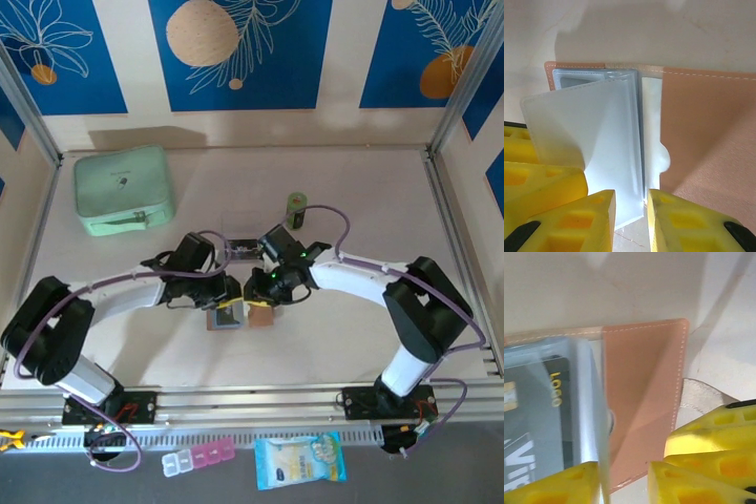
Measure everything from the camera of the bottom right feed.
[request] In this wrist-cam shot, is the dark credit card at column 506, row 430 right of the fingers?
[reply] No.
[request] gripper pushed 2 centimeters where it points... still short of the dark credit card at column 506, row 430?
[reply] No.
